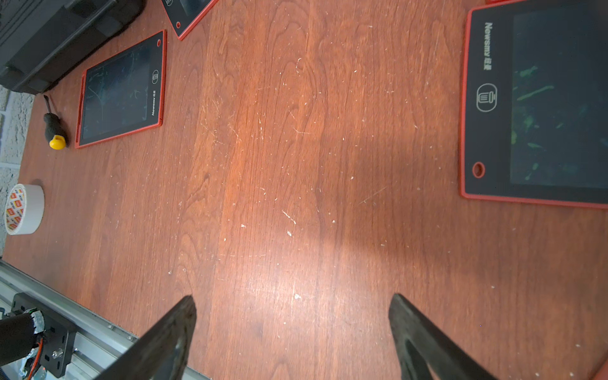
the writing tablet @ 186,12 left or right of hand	left
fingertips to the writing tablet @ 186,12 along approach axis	12.0 in
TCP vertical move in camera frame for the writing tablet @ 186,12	up
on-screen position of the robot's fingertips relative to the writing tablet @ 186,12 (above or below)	below
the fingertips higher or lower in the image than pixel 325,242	lower
